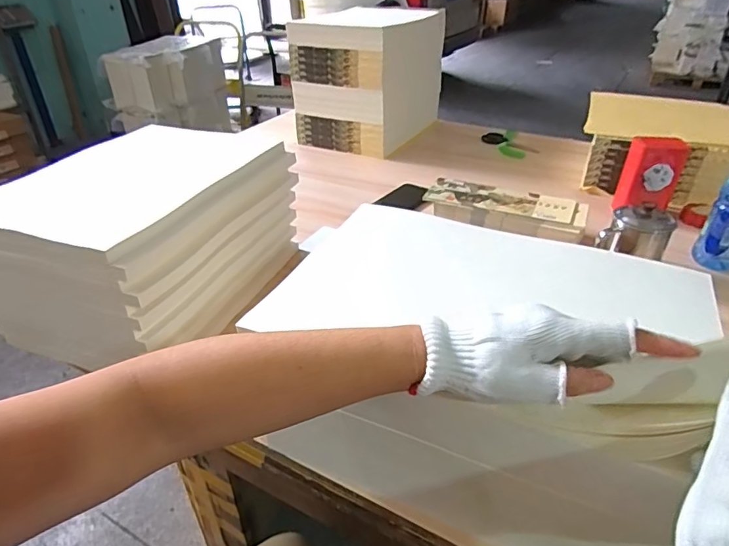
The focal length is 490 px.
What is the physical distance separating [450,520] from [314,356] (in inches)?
9.15

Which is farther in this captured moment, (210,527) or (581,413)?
(210,527)

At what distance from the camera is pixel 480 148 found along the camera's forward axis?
129.1 centimetres

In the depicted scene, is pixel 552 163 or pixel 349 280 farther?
pixel 552 163

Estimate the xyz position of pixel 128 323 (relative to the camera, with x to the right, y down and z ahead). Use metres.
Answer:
(-0.263, 0.057, 0.534)

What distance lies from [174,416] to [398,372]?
0.153m

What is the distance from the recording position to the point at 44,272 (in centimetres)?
54.3

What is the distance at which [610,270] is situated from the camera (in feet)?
1.666

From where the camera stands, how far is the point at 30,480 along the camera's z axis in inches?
9.98

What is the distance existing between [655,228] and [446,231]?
1.282 feet

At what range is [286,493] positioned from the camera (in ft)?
2.279

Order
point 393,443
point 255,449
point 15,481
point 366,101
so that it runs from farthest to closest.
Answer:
1. point 366,101
2. point 255,449
3. point 393,443
4. point 15,481

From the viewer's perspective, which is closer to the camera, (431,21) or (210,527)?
(210,527)

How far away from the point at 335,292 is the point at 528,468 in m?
0.269

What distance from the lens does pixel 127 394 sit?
0.305 metres

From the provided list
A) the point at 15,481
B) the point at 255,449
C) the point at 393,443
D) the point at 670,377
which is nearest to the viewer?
the point at 15,481

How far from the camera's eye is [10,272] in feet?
1.865

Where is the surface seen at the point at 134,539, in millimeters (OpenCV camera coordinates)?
(-600, 695, 1221)

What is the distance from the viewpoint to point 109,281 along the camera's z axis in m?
0.505

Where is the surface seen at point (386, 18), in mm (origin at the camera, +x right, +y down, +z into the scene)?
(56, -651, 1287)

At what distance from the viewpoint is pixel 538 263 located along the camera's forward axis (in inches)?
21.26

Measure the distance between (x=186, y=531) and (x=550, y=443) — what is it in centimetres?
121.3

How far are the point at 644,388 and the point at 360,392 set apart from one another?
0.187 metres
